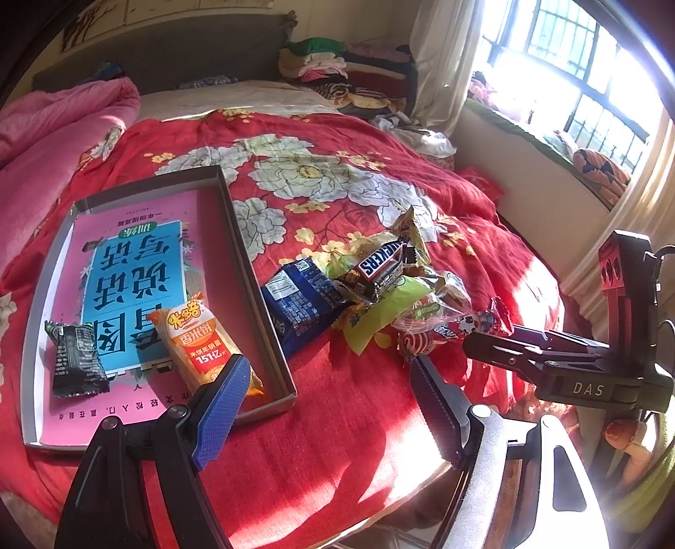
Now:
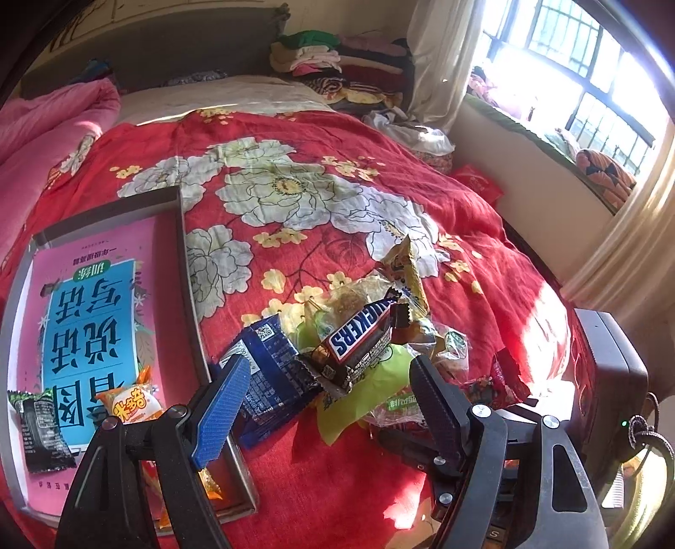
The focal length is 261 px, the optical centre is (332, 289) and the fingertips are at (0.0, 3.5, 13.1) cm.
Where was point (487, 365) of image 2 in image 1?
[483, 307]
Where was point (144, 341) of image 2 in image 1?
[193, 278]
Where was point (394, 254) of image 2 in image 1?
[400, 220]
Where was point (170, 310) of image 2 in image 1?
[219, 255]
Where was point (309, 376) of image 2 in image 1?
[339, 295]
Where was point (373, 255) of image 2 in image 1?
[383, 222]
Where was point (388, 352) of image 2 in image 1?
[401, 280]
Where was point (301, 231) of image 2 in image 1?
[324, 202]
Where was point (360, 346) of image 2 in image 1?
[383, 269]
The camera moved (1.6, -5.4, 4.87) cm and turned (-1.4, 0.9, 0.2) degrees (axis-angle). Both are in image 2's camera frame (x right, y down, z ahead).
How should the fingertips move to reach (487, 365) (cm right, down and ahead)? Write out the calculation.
In image 1: (483, 307)
Lens distortion: too large to triangulate
Estimated depth ≈ 19.7 cm
Right of the camera ≈ 13.9 cm
Down from the camera ≈ 6.8 cm
From the fingertips = (right, down, depth) - fingertips = (13.9, 6.8, 19.7) - (0.0, 3.5, 13.1) = (13.9, 3.3, 6.6) cm
Would the fingertips close on that exact spot? no
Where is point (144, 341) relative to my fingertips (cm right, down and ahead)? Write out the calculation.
In image 1: (193, 278)
Lens distortion: too large to triangulate
Estimated depth ≈ 15.8 cm
Right of the camera ≈ -14.3 cm
Down from the camera ≈ 3.9 cm
From the fingertips = (right, down, depth) - fingertips = (-14.3, 3.9, 15.8) - (0.0, 3.5, 13.1) = (-14.3, 0.4, 2.7) cm
Would the fingertips close on that exact spot? no
